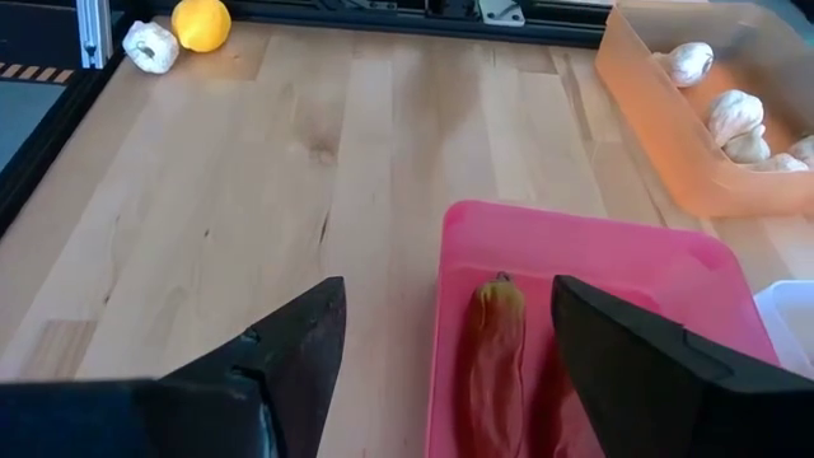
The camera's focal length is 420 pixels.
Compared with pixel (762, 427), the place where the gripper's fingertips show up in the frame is higher.
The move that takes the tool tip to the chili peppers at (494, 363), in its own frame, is 4.0 centimetres to the right, 10.3 centimetres down and 10.2 centimetres forward.
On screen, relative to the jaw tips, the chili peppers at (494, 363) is lower.
